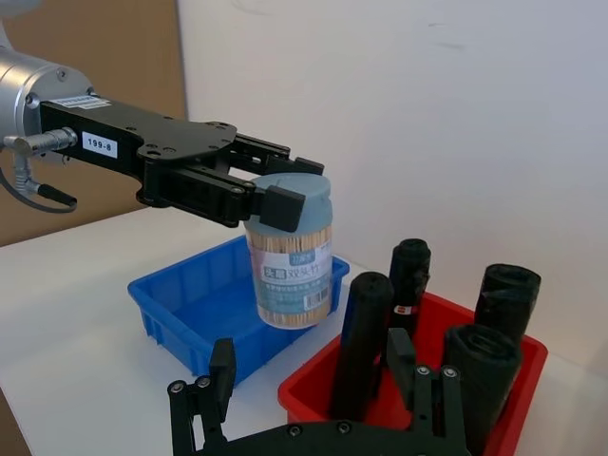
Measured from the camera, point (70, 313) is 50.9 cm away.
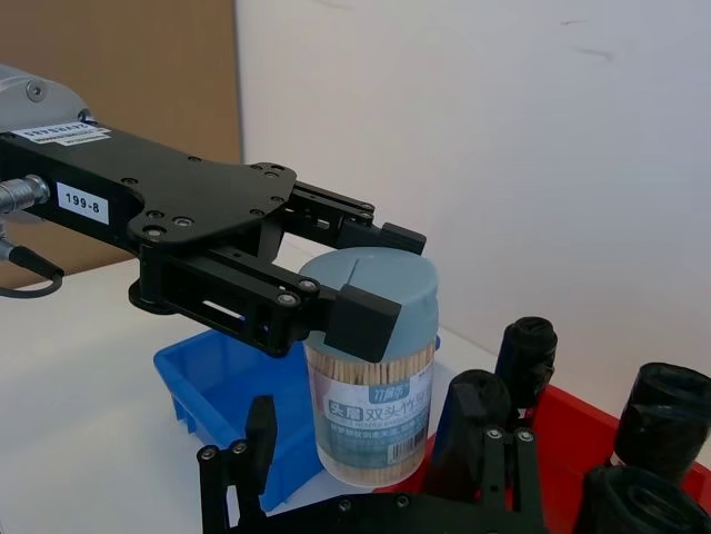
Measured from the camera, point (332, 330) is 12.6 cm away.
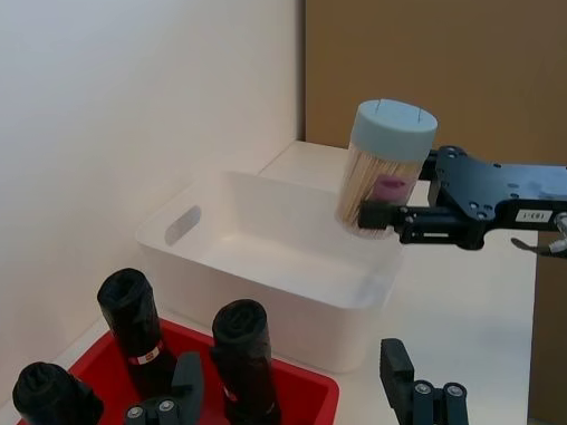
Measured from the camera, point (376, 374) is 47.8 cm away.
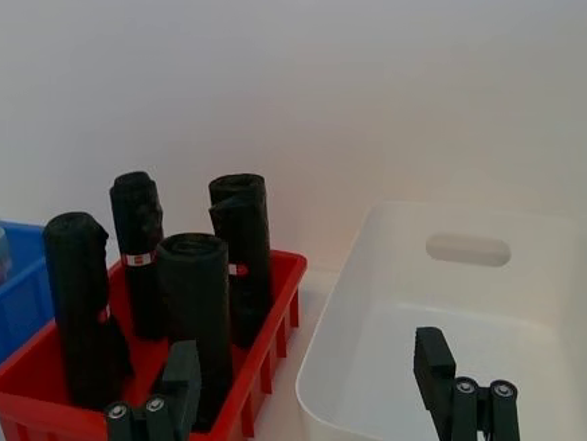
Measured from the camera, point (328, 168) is 57.2 cm away.
